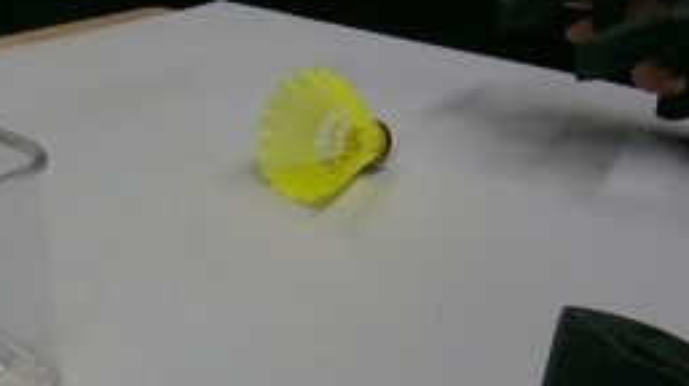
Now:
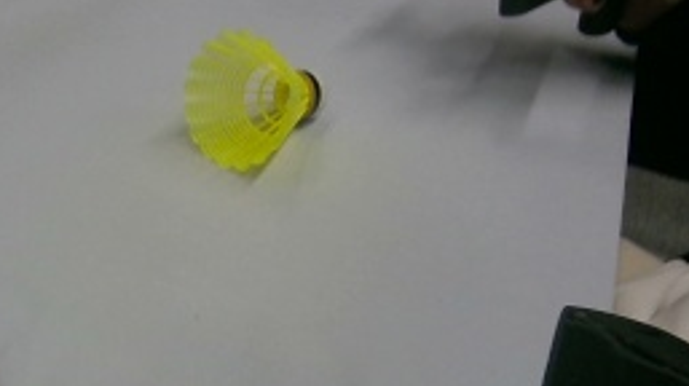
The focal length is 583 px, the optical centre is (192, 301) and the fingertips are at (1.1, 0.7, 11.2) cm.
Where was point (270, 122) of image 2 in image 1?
[339, 165]
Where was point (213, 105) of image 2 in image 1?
[285, 145]
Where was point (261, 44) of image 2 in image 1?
[337, 84]
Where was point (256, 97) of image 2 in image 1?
[327, 142]
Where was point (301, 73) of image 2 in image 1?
[374, 122]
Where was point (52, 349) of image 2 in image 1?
[110, 328]
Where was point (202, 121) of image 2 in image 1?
[273, 158]
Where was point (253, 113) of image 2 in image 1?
[323, 157]
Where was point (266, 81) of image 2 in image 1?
[338, 127]
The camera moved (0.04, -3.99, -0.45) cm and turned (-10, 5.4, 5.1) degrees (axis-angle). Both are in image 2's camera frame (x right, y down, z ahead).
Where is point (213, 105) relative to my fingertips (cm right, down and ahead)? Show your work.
Same point in image 1: (285, 145)
Lens distortion: small
Without the rotation = (285, 145) rotated by (10, -5.4, -5.1) degrees = (214, 26)
Disparity in y = 26 - 105 = -79 px
Pixels from centre = 26 - 301 = -275 px
Depth = (focal length × move down - pixels from centre × move ahead) / disparity = (583 × (-3.99) - (-275) × (-0.45)) / (-79) = (-2326.17 - 123.75) / (-79) = -2449.92 / (-79) = 31.0 cm
Right of the camera = (x - centre x) × depth / focal length = (213 - 192) × 31.0 / 583 = 1.1 cm
Down from the camera = (y - centre y) × depth / focal length = (105 - 301) × 31.0 / 583 = -10.4 cm
Offset = (right, down, depth) - fingertips = (1.1, -10.4, 31.0) - (1.1, 0.7, 11.2) = (0.0, -11.1, 19.8) cm
If I closed now, would that point be between the fingertips? no
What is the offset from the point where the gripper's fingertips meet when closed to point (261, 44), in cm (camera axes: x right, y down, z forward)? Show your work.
Same point in image 1: (337, 84)
Lens distortion: small
Without the rotation = (337, 84) rotated by (10, -5.4, -5.1) degrees = (264, -47)
Disparity in y = -47 - 44 = -91 px
Pixels from centre = -47 - 301 = -348 px
Depth = (focal length × move down - pixels from centre × move ahead) / disparity = (583 × (-3.99) - (-348) × (-0.45)) / (-91) = (-2326.17 - 156.6) / (-91) = -2482.77 / (-91) = 27.3 cm
Right of the camera = (x - centre x) × depth / focal length = (261 - 192) × 27.3 / 583 = 3.2 cm
Down from the camera = (y - centre y) × depth / focal length = (44 - 301) × 27.3 / 583 = -12.0 cm
Offset = (right, down, depth) - fingertips = (3.2, -12.0, 27.3) - (1.1, 0.7, 11.2) = (2.1, -12.7, 16.1) cm
If I closed now, would that point be between the fingertips? no
